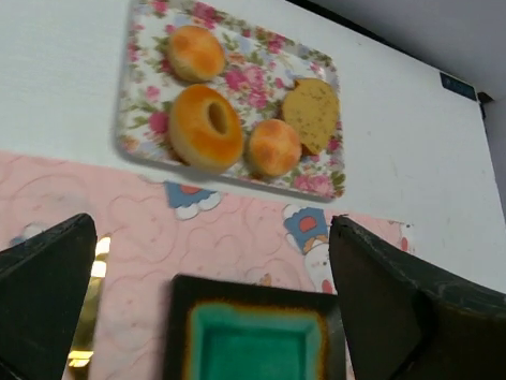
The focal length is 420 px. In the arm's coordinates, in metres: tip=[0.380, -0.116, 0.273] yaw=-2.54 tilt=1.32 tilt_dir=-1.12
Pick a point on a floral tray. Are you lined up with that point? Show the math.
Floral tray: at (266, 60)
Spot straight below the gripper: (64, 296)
Error right in the picture ≈ 0.204 m
Error up in the picture ≈ 0.310 m
Picture right, in the arm's axes = (cos(yaw), sin(yaw)) = (cos(-2.54), sin(-2.54)) = (-0.824, -0.566)
Picture up, in the arm's axes = (-sin(yaw), cos(yaw)) = (0.566, -0.824)
Move = error right · picture right + error up · picture up = 0.204 · (-0.824, -0.566) + 0.310 · (0.566, -0.824) = (0.007, -0.371) m
Target = tip + move = (0.380, -0.116) + (0.007, -0.371) = (0.387, -0.487) m
Length of the move = √(0.007² + (-0.371)²) = 0.371 m
Lined up (within 0.02 m)? 0.371 ≥ 0.02, so no
